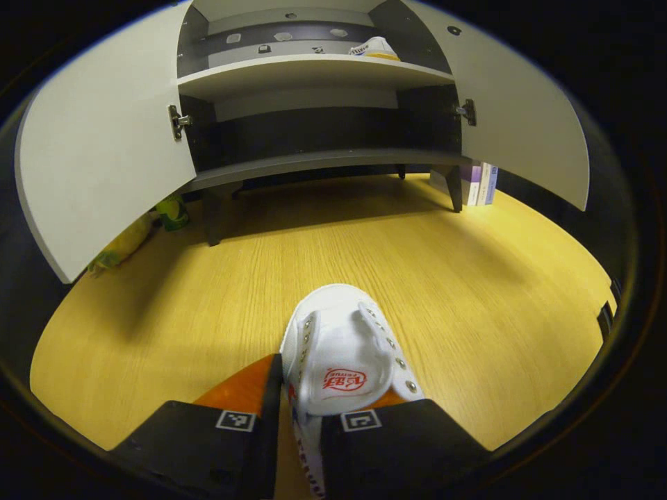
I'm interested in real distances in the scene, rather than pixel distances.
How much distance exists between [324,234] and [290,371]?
0.254 meters

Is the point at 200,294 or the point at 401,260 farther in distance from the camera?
the point at 401,260

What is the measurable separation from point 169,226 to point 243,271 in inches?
10.91

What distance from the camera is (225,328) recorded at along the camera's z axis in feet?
0.652

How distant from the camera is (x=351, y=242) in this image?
12.94 inches

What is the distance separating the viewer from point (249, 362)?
16.6 cm

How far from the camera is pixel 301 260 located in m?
0.295

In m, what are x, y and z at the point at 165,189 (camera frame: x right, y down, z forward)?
(-0.180, -0.078, 0.184)

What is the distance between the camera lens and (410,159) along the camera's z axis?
0.308 meters

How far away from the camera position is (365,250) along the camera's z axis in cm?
30.8

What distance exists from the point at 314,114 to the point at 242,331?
0.547 m

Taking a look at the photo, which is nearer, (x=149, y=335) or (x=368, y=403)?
(x=368, y=403)

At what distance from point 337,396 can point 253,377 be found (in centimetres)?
5.2

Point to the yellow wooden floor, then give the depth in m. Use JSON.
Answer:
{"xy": [187, 305], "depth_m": 0.222}

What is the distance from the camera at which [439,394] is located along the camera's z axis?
0.433 feet

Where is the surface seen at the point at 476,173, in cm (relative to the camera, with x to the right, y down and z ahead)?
(31.4, -18.2, 37.6)

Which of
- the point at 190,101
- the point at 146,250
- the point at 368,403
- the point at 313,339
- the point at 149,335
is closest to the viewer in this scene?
the point at 368,403

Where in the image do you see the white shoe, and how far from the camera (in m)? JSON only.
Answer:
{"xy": [344, 351], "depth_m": 0.136}

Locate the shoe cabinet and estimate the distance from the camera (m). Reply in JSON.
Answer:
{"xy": [316, 163], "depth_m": 0.291}

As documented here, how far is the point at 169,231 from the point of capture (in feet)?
1.290
